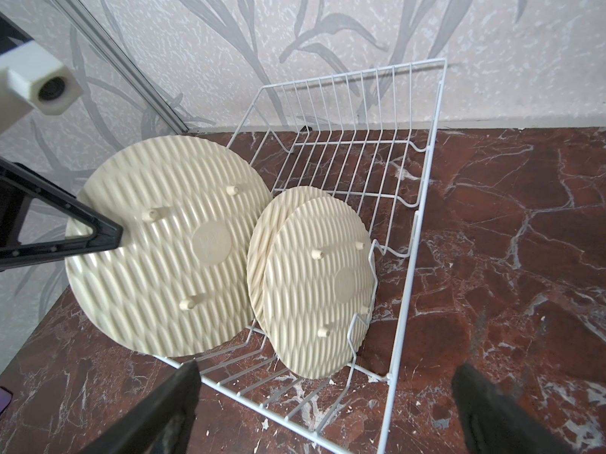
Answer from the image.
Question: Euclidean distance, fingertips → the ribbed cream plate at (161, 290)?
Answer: It measures 15.6 centimetres.

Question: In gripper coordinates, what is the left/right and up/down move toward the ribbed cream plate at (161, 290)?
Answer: Move 12.3 centimetres to the left and 3.6 centimetres down.

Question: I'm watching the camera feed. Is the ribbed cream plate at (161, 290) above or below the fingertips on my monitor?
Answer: In the picture, the ribbed cream plate at (161, 290) is above the fingertips.

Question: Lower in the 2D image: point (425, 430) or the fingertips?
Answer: Point (425, 430) is lower in the 2D image.

